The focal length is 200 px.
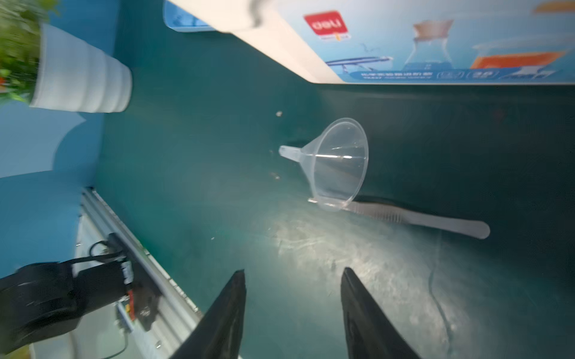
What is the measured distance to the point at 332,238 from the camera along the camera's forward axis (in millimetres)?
178

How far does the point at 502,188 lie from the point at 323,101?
5.41 inches

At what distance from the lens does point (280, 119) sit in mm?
213

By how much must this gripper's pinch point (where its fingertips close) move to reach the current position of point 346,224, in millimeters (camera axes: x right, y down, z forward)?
(50, -2, 79)

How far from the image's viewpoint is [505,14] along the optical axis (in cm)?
6.8

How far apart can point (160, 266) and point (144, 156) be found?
0.18m

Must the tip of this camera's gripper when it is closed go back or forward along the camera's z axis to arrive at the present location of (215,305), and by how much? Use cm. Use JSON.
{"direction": "back", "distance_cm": 2.4}

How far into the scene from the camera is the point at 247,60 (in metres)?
0.24

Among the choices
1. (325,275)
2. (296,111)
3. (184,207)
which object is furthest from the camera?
(184,207)

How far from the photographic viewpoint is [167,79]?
33.2cm

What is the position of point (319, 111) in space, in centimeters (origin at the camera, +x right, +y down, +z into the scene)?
(2.9, -4.7, 19.0)

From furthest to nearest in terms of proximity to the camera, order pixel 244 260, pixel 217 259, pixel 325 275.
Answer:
pixel 217 259
pixel 244 260
pixel 325 275

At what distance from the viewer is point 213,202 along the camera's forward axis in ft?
0.86

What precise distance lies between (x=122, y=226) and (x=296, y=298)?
400 millimetres

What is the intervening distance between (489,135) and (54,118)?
720mm

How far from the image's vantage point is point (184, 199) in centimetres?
29.6

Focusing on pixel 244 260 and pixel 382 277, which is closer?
pixel 382 277

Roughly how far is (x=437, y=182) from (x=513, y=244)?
5.0 centimetres

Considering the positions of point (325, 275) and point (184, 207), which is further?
point (184, 207)

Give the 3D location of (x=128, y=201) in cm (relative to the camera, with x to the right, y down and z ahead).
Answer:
(-31.1, 6.8, 39.0)

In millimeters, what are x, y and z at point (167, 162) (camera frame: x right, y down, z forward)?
(-196, -3, 324)

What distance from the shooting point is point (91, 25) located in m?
0.43

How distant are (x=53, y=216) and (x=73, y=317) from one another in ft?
1.15

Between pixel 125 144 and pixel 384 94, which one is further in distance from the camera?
pixel 125 144

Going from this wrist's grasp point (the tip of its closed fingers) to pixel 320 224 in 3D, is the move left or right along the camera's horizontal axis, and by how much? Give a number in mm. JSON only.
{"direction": "right", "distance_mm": 30}

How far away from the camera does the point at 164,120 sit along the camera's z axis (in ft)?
1.09

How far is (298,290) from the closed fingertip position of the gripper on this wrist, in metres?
0.12
